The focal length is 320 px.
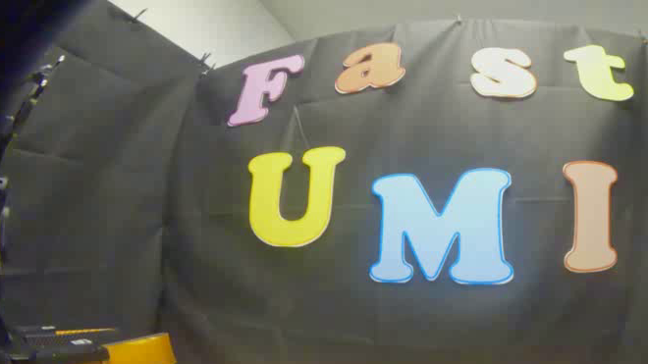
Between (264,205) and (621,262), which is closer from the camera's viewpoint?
(621,262)

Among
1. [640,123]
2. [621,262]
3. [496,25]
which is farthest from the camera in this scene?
[496,25]

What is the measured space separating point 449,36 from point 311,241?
86.1 centimetres

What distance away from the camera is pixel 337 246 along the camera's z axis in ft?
2.658

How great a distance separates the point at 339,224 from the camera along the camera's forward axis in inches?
32.65

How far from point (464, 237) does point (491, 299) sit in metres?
0.186

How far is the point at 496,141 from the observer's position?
74.5cm

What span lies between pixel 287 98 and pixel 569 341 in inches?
46.99

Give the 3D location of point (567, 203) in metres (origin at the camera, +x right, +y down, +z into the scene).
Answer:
(0.601, 0.035, 0.619)

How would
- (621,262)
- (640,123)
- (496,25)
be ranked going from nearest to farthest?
1. (621,262)
2. (640,123)
3. (496,25)

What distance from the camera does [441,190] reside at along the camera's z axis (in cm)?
75.3

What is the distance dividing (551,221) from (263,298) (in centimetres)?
82.0

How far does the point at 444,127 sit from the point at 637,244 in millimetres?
656

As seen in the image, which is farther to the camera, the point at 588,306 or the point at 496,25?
the point at 496,25

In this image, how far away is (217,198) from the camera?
1.023 m

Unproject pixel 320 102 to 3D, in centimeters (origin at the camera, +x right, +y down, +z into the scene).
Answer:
(-2.8, -28.8, 100.1)

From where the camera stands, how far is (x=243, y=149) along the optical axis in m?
1.053

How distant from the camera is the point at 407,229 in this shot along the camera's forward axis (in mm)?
750

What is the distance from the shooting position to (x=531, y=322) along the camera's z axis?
555 millimetres

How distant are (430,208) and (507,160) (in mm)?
252

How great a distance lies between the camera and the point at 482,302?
2.030ft

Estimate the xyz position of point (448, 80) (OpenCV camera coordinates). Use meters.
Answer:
(0.335, -0.359, 0.859)

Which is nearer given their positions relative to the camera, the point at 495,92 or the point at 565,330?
the point at 565,330
